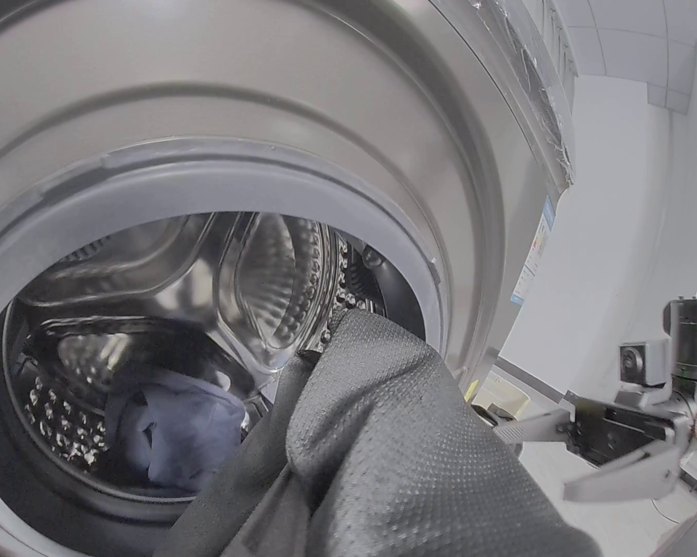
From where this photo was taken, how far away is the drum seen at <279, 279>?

45.2 centimeters

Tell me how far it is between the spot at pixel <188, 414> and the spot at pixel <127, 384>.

10.7 centimeters

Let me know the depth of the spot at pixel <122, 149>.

5.7 centimeters

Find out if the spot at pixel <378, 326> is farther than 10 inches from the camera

nope

